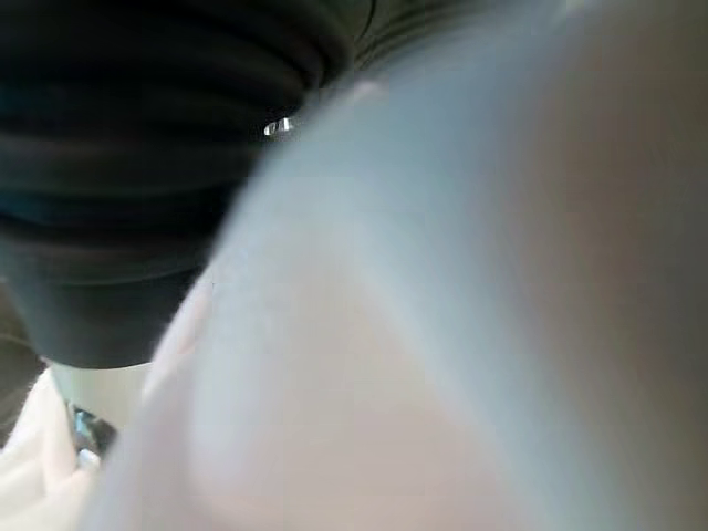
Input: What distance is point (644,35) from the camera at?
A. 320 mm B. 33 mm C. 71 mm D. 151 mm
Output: C
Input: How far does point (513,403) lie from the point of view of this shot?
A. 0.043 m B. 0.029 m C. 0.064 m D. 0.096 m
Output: C
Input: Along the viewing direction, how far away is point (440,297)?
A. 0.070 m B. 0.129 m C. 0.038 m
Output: A
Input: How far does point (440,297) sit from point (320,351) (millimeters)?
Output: 27 mm.
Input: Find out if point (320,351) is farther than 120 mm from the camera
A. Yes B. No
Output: B
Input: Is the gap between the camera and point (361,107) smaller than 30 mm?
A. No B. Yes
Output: A
